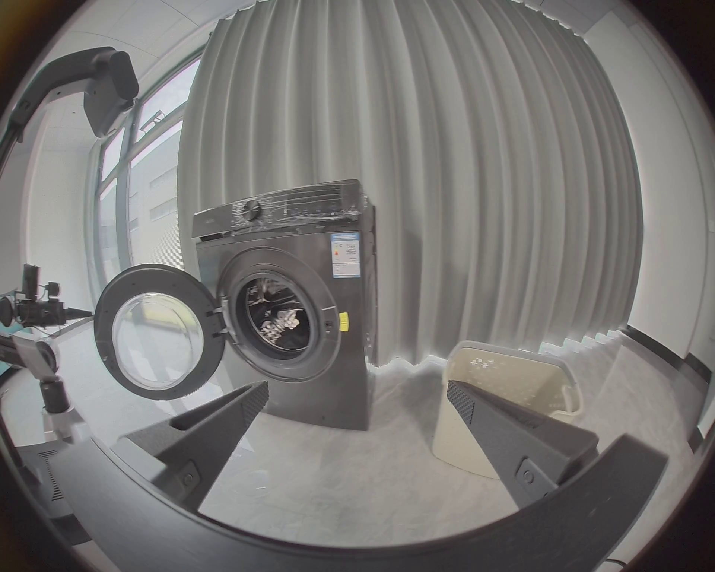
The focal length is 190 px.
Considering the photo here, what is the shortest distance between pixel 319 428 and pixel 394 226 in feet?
3.043

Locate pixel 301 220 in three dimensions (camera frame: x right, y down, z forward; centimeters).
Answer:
(-13.9, -16.3, 45.4)

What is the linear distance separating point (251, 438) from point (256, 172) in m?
1.210

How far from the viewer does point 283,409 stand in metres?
0.661

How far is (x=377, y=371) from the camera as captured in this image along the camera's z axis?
100.4 cm

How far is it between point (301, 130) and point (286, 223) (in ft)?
2.320

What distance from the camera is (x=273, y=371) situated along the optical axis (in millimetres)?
615

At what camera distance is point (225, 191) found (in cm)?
85.5

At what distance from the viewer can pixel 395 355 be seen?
1050 millimetres

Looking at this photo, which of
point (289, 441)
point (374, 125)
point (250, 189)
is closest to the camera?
point (289, 441)

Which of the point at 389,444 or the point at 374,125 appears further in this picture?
the point at 374,125

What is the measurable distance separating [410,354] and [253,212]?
977mm

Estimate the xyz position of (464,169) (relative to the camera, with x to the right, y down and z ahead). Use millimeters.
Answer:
(481, -531, 727)

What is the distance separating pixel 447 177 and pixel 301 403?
1.144m

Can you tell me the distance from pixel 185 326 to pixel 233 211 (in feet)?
1.251

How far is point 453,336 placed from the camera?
3.120 feet

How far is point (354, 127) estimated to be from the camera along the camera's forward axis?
765 millimetres

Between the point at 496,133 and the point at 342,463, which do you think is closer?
the point at 342,463

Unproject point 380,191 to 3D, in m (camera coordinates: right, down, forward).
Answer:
(0.100, -0.425, 0.813)

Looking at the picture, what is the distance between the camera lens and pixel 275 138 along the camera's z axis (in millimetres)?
810

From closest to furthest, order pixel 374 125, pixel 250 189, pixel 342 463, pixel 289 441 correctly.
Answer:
pixel 342 463, pixel 289 441, pixel 374 125, pixel 250 189

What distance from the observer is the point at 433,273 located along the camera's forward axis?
2.947 ft

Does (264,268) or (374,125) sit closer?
(264,268)
